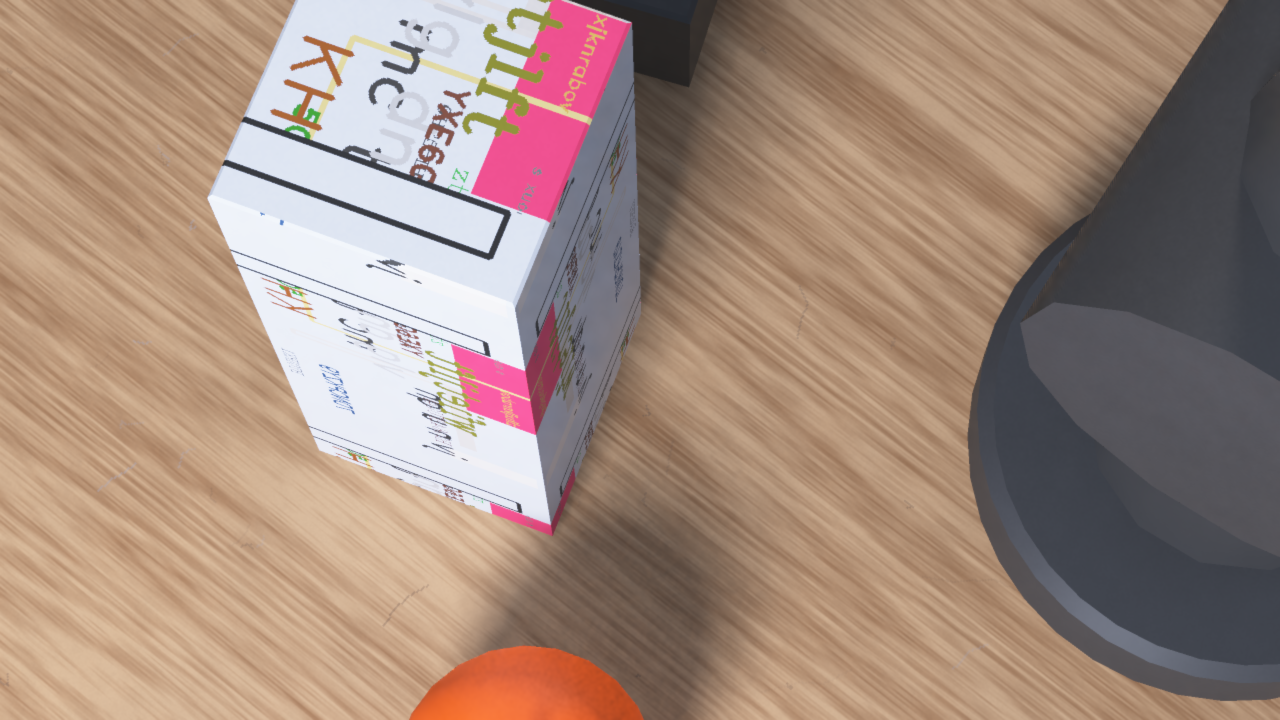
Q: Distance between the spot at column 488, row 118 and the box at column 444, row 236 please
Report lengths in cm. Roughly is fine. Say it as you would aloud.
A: Three centimetres
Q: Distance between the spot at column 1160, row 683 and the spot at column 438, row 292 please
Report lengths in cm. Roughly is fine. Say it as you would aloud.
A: Twenty-seven centimetres
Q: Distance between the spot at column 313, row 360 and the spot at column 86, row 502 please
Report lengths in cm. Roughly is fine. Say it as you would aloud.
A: Thirteen centimetres
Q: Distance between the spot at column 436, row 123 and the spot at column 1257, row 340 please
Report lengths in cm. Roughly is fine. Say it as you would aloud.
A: Eighteen centimetres
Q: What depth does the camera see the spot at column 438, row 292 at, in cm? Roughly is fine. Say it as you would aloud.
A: Sixty-three centimetres
